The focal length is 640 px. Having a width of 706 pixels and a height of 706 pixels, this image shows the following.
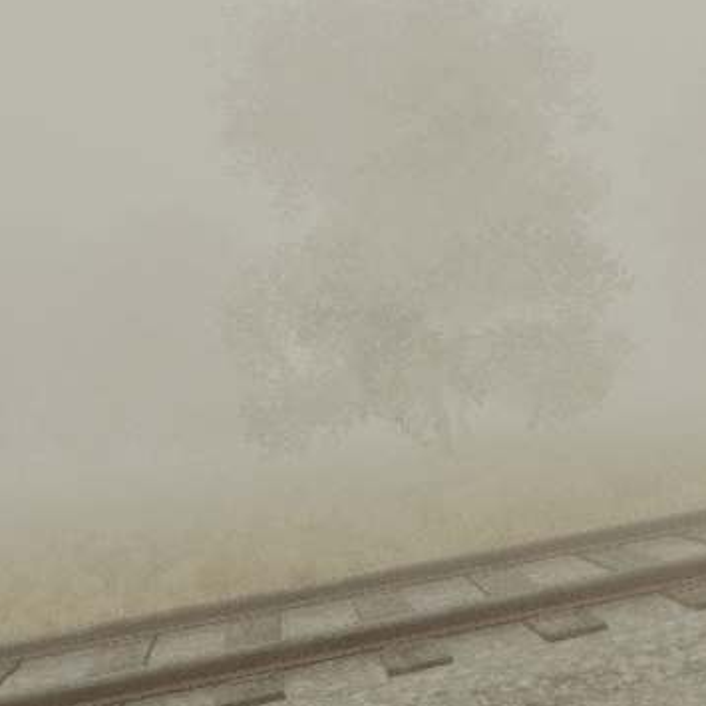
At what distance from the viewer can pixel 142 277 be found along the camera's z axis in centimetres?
3468

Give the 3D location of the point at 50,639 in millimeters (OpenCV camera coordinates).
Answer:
(-2881, 2634, 6608)

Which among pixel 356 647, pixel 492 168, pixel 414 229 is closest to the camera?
pixel 356 647

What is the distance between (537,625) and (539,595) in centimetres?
29

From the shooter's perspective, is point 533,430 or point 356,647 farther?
point 533,430

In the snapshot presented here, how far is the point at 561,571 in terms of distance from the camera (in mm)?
6951

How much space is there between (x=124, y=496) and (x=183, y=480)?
3319 mm

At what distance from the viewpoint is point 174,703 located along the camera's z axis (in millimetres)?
5190

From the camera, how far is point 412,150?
1612 centimetres

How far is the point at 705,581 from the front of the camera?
19.1ft

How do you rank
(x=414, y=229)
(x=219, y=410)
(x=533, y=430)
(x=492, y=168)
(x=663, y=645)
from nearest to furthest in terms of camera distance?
(x=663, y=645) < (x=492, y=168) < (x=414, y=229) < (x=533, y=430) < (x=219, y=410)

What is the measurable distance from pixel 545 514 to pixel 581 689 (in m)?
6.18

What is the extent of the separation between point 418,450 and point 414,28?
628 inches

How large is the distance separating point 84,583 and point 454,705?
26.4 feet

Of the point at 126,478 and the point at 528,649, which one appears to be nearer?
the point at 528,649

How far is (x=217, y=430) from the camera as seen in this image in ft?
110

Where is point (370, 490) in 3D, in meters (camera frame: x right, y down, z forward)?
(0.43, 3.18, 16.43)

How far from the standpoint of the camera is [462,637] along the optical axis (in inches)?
220

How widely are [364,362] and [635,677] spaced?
491 inches

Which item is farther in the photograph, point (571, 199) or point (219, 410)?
point (219, 410)

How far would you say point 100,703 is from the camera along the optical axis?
5.19 meters
